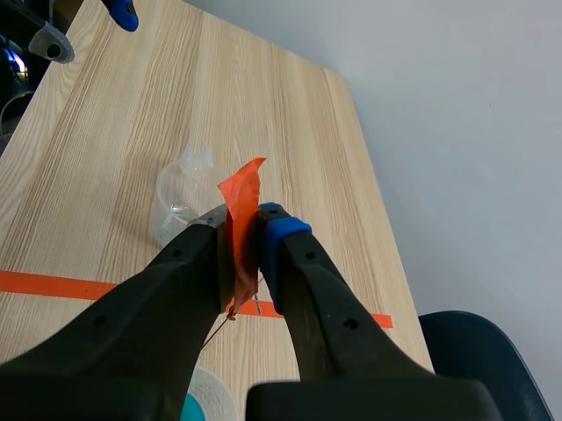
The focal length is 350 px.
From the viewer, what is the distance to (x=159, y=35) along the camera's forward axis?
638 millimetres

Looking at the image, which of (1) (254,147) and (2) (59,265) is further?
(1) (254,147)

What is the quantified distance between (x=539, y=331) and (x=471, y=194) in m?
0.537

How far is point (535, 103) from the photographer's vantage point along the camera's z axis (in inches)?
30.10

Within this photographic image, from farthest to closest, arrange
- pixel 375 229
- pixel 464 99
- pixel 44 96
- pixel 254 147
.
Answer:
pixel 464 99 → pixel 375 229 → pixel 254 147 → pixel 44 96

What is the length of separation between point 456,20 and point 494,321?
0.932m

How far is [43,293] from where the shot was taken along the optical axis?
12.98 inches

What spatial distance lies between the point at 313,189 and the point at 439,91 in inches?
18.69

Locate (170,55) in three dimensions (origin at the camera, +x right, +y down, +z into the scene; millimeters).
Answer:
(-210, -279, 622)

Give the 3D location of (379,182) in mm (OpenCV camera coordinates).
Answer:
(286, -78, 1051)

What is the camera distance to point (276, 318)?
44.0 cm

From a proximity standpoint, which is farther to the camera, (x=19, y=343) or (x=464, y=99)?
(x=464, y=99)

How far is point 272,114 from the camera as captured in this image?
2.232 ft

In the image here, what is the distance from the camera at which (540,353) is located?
1.114 meters

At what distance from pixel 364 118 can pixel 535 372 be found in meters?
1.049

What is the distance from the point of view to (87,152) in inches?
17.14

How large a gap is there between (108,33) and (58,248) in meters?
0.405

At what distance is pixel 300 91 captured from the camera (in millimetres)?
781

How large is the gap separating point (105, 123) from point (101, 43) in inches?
7.01

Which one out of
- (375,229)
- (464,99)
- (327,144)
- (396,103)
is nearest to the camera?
(375,229)

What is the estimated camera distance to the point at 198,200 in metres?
0.480

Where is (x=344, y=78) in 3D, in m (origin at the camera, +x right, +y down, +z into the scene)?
(0.158, -0.352, 0.928)

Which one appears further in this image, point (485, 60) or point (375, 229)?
point (485, 60)
